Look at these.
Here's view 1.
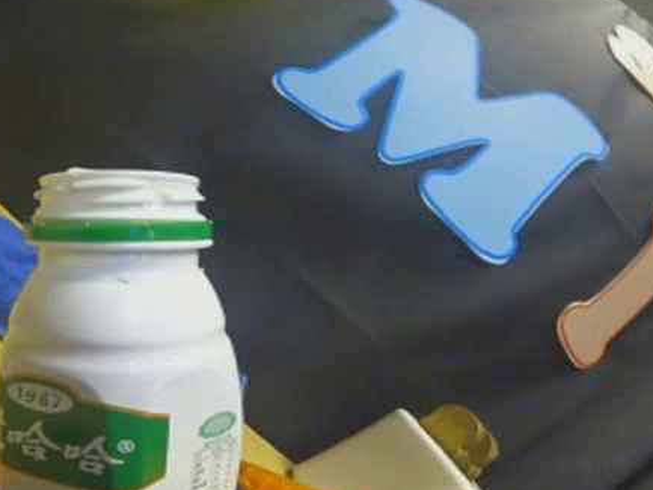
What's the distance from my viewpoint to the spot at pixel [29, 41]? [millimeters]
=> 425 mm
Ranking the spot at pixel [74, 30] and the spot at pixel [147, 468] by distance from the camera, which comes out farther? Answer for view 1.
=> The spot at pixel [74, 30]
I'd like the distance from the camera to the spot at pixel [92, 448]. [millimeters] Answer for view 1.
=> 69 mm
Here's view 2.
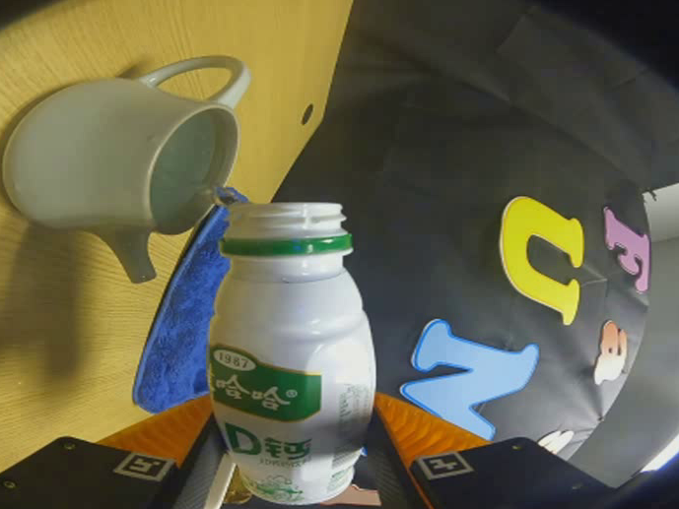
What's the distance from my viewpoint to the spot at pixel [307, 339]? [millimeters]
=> 82 mm
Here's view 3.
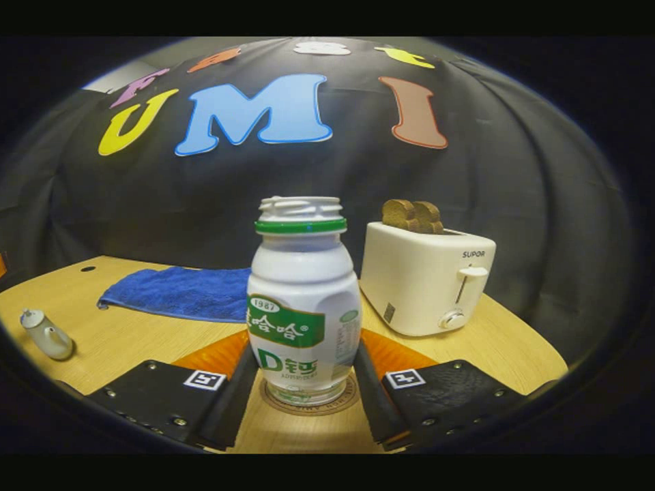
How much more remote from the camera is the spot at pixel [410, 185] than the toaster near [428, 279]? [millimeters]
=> 178 mm
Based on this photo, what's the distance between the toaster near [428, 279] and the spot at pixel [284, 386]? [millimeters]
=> 179 mm
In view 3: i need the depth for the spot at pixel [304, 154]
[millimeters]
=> 350 mm
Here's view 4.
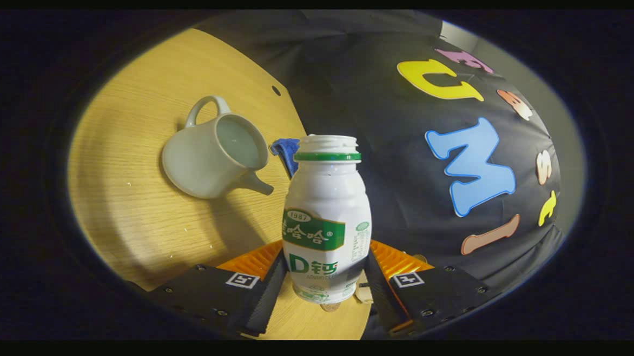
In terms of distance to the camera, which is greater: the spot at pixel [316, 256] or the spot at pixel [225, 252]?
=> The spot at pixel [225, 252]
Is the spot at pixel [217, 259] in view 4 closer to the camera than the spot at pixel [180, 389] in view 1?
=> No
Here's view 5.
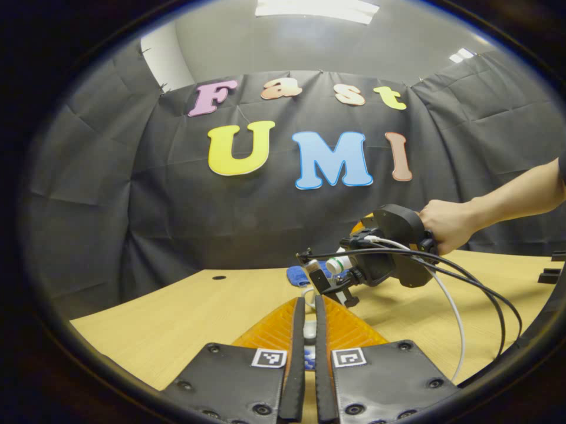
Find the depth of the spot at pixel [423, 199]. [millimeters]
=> 822 mm
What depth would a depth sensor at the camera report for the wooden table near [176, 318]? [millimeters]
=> 331 mm
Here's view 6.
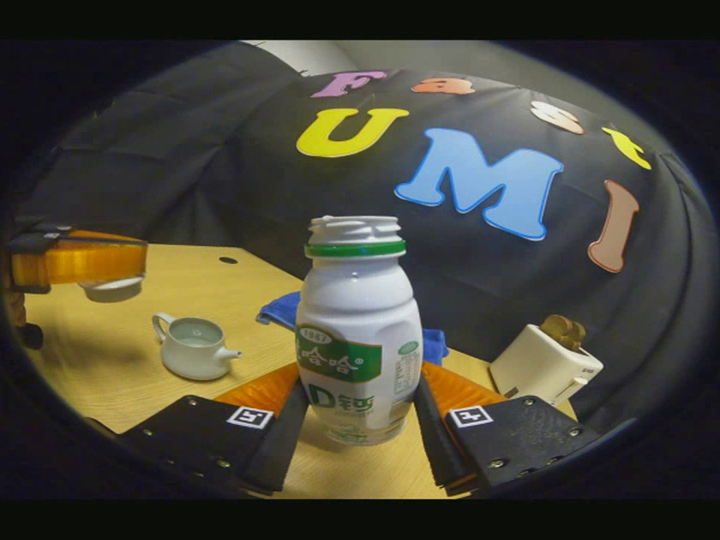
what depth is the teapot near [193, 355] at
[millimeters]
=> 149 mm
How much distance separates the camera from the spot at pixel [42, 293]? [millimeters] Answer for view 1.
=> 73 mm
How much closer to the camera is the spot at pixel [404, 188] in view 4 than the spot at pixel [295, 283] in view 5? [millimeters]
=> 142 mm
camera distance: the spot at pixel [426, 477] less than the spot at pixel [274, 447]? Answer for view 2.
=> Yes
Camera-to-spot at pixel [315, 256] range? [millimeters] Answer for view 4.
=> 88 mm
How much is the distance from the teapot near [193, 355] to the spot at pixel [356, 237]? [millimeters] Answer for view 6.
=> 191 mm
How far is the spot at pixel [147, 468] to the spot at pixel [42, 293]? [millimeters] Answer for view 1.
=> 45 mm
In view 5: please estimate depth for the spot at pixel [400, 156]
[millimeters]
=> 835 mm
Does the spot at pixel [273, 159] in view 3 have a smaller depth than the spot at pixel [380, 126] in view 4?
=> Yes
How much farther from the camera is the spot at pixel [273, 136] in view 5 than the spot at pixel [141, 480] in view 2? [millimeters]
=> 815 mm
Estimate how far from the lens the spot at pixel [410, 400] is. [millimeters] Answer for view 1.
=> 533 mm
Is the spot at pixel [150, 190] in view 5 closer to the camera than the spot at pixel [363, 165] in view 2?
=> No
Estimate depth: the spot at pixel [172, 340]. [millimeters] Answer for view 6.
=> 141 mm
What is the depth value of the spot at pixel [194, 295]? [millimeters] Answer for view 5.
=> 505 mm
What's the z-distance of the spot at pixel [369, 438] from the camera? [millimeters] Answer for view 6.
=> 98 mm
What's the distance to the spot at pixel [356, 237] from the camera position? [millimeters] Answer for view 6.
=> 86 mm
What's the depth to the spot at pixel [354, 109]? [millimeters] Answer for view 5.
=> 874 mm
